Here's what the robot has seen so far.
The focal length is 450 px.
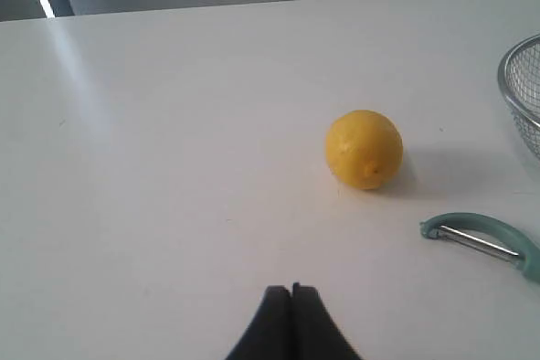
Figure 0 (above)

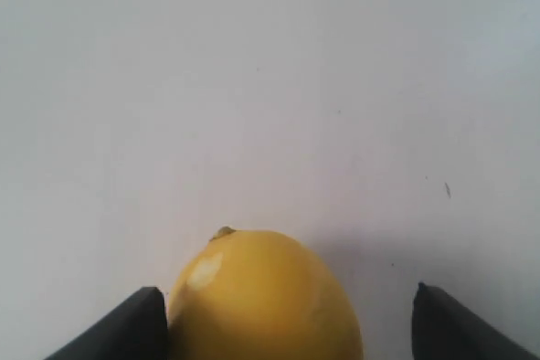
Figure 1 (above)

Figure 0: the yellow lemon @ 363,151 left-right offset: 0.049 m to the right
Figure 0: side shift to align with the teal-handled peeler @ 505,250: 0.130 m to the right
